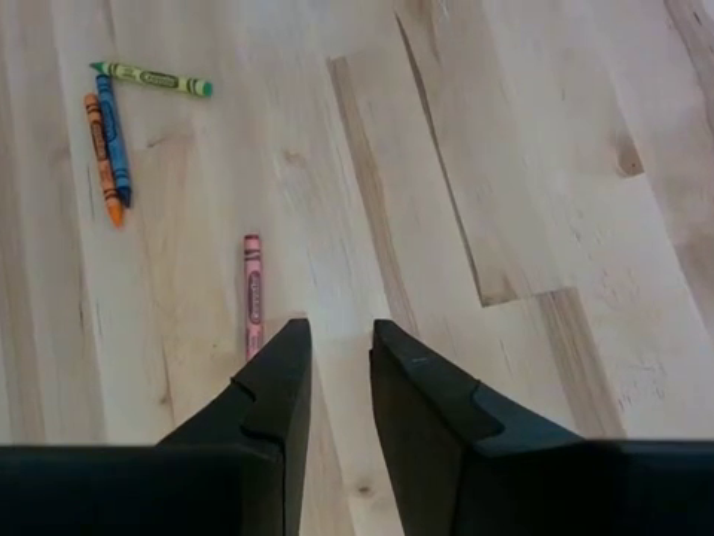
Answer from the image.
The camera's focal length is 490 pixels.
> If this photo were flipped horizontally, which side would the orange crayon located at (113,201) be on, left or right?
right
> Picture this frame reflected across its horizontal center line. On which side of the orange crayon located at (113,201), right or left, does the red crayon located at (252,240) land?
right
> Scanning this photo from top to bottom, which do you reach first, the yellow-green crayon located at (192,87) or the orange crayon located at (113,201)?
the yellow-green crayon
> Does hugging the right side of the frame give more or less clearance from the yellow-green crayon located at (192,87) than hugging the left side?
more
